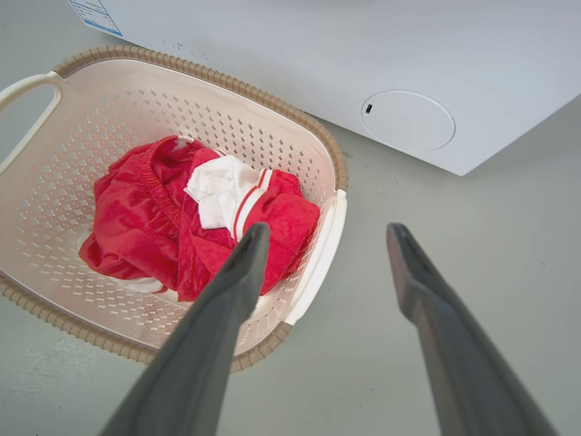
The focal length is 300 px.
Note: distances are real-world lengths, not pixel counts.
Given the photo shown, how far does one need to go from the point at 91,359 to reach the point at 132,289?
11.1 centimetres

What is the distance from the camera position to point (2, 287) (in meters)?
0.235

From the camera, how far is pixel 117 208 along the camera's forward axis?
34.2cm

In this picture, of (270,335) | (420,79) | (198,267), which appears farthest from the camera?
(198,267)

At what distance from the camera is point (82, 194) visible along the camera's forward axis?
0.373 metres

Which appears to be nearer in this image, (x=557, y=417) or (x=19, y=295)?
(x=19, y=295)

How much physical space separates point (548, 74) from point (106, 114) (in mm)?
446

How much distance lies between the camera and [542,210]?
0.409m

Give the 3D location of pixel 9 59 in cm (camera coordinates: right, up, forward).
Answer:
(-44.8, 25.3, 49.4)

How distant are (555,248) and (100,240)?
0.586 m

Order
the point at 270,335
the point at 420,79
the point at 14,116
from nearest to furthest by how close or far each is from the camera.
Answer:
the point at 270,335
the point at 420,79
the point at 14,116

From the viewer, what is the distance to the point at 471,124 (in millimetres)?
313

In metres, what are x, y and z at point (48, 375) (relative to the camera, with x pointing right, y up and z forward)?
(-0.283, -0.185, 0.367)

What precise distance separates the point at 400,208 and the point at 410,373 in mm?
214

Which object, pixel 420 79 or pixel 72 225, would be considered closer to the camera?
pixel 420 79

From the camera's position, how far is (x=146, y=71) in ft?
1.049

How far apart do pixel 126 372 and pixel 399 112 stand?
44.8cm

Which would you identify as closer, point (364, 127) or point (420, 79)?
point (420, 79)

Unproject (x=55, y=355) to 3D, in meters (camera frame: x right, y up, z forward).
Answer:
(-0.277, -0.163, 0.373)

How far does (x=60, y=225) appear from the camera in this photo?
350 mm

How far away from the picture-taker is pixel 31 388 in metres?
0.363

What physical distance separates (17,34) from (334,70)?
0.548 m

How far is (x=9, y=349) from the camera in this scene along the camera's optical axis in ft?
1.235
